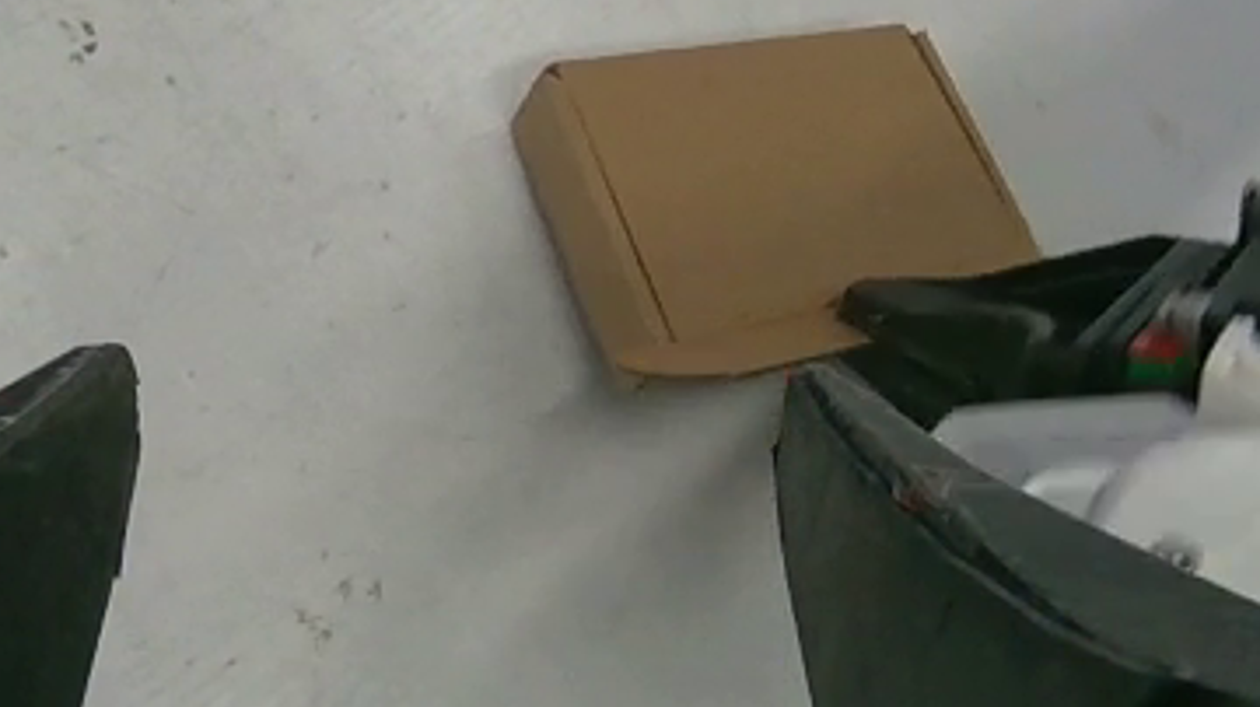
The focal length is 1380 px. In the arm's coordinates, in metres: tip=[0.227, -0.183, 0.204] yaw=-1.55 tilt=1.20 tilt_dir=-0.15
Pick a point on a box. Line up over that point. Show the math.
Box: at (719, 183)
Spot straight below the gripper: (159, 508)
Gap right in the image ≈ 0.133 m
Gap up in the image ≈ 0.086 m
Image right, in the arm's axes = (cos(yaw), sin(yaw)) = (cos(-1.55), sin(-1.55)) = (0.021, -1.000)
Image up, in the arm's axes = (-sin(yaw), cos(yaw)) = (1.000, 0.021)
Move = gap right × image right + gap up × image up = 0.133 × (0.021, -1.000) + 0.086 × (1.000, 0.021) = (0.089, -0.131) m
New position = tip + move = (0.227, -0.183) + (0.089, -0.131) = (0.316, -0.314) m
Length of the move = √(0.089² + (-0.131)²) = 0.158 m
Already lined up (within 0.02 m)? 0.158 ≥ 0.02, so no
